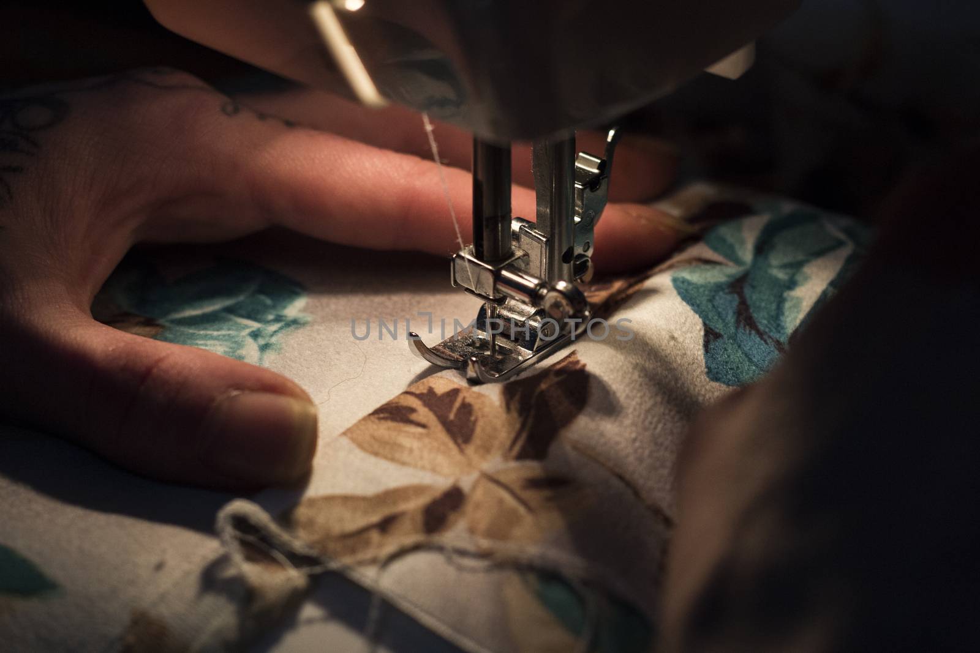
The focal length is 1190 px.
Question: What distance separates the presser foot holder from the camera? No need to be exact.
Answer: 216 millimetres or so.

